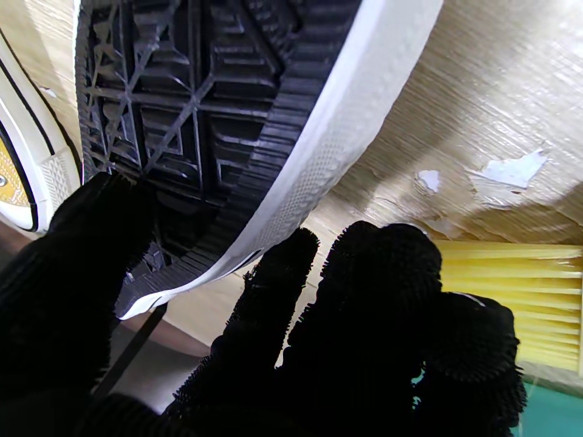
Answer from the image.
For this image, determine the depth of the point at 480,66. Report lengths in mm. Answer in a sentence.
In this image, the depth of the point at 480,66 is roughly 91 millimeters.
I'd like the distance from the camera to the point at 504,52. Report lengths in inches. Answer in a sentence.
The camera sees the point at 504,52 at a depth of 3.4 inches.
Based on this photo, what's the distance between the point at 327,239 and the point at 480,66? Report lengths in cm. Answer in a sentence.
Measured point to point, the point at 327,239 and the point at 480,66 are 10.0 centimeters apart.
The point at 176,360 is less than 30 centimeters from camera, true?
Nope.
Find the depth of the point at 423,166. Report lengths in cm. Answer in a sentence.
The estimated depth of the point at 423,166 from the camera is 11.9 centimeters.
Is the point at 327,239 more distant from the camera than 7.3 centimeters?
Yep.
